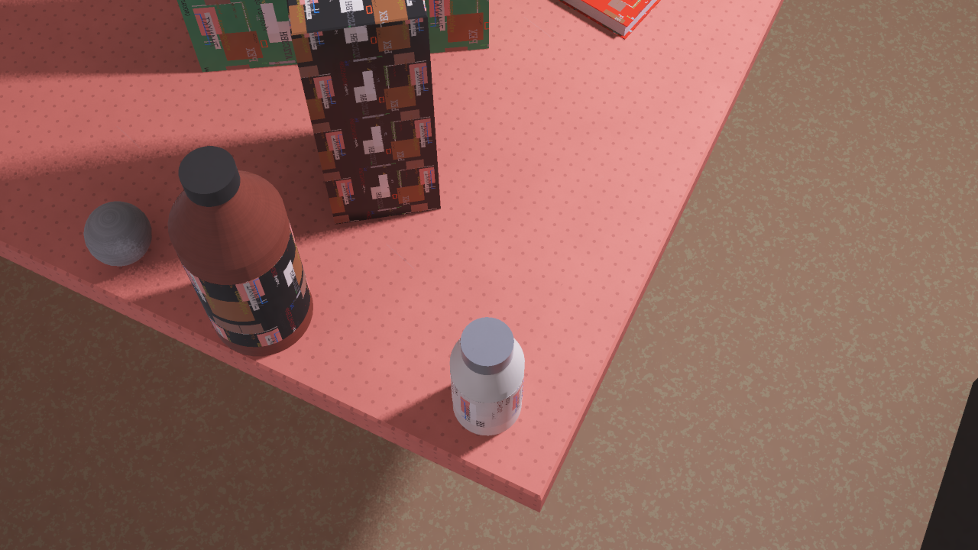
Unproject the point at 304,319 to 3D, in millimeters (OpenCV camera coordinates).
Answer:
(-118, 29, 736)

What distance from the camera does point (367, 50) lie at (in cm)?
62.8

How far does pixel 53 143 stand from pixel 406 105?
294 mm

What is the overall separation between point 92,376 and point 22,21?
2.076 ft

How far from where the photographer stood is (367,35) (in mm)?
617

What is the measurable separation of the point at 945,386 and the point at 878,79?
0.462m

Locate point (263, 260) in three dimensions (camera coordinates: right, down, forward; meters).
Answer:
(-0.126, -0.008, 0.642)

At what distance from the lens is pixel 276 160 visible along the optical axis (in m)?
0.808

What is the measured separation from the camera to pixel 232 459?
1350 millimetres

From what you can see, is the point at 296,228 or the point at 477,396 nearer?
the point at 477,396

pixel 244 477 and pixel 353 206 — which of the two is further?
pixel 244 477

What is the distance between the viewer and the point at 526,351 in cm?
74.1

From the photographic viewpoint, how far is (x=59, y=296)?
1.449m

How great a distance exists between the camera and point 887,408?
1381 millimetres

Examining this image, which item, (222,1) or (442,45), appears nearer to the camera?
(222,1)

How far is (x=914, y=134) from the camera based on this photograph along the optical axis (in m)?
1.565

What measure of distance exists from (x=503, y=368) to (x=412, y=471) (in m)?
0.728

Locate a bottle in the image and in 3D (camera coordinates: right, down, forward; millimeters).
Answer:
(487,377), at (-1, 58, 648)
